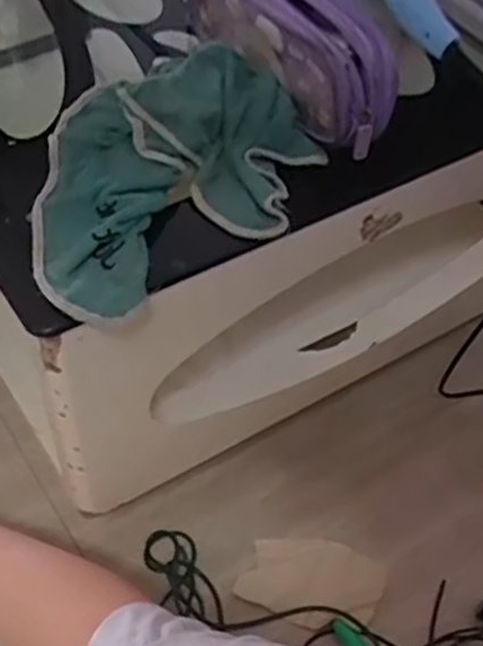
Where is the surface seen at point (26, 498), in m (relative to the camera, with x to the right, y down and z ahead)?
(-0.265, 0.216, 0.892)

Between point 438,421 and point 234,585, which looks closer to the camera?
point 234,585

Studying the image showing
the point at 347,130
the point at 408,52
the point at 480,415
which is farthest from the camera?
the point at 480,415

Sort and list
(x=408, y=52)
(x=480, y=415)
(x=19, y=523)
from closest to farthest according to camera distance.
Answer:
(x=408, y=52)
(x=19, y=523)
(x=480, y=415)

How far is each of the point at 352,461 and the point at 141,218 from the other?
1.578 feet

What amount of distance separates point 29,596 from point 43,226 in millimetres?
352

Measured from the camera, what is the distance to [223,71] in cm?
63.2

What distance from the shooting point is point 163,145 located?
2.029 ft

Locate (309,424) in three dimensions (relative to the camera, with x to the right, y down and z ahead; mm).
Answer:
(85, 128, 932)

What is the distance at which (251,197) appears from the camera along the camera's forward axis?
60.8cm

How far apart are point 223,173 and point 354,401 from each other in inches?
16.55

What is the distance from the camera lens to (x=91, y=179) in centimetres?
59.2

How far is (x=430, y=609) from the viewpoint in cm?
83.5

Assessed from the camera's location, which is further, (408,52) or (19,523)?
(19,523)

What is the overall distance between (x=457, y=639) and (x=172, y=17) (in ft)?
2.381

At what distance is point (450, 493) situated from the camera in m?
0.920

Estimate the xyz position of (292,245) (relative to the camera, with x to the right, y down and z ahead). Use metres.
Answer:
(0.047, -0.071, 0.720)

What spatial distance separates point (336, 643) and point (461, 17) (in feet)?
2.576

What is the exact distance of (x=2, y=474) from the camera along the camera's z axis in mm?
916

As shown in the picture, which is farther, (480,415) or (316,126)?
(480,415)

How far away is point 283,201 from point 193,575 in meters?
0.450

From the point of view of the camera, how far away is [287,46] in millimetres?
614

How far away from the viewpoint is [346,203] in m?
0.667
